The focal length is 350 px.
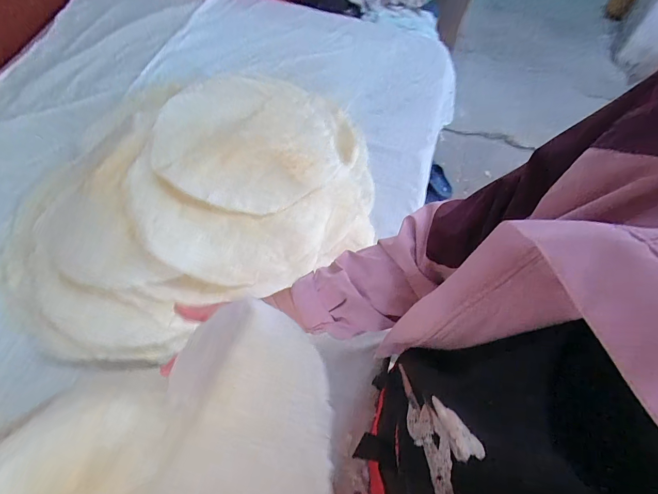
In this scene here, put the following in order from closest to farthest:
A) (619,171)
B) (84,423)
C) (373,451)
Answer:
(619,171)
(373,451)
(84,423)

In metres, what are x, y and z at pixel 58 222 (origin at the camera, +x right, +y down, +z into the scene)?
(-0.441, -0.039, 0.581)

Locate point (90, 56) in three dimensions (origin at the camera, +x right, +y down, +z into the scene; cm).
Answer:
(-55.7, -44.1, 85.5)

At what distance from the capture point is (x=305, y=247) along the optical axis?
625mm

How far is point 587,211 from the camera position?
7.69 inches

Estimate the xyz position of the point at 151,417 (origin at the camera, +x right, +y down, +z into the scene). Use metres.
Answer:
(-0.244, 0.237, 0.475)

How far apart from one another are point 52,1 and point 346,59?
0.998 meters

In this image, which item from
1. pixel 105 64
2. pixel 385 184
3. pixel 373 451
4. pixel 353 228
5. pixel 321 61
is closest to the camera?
pixel 373 451

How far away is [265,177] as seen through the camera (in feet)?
2.080

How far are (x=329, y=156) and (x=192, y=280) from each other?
392 millimetres

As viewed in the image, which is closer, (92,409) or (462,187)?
(92,409)

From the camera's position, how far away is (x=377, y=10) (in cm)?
140.0

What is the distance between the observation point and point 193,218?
0.561m

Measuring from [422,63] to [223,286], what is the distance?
0.842m

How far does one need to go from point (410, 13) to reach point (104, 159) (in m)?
1.412

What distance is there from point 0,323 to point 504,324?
0.766 metres

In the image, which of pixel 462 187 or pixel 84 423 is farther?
pixel 462 187

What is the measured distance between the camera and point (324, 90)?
0.919 meters

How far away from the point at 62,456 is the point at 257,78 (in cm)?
81.6

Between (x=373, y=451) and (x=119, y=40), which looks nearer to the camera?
(x=373, y=451)

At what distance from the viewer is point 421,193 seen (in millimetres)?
810

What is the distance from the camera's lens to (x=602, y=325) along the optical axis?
132 mm

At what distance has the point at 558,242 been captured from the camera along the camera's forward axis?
164 millimetres
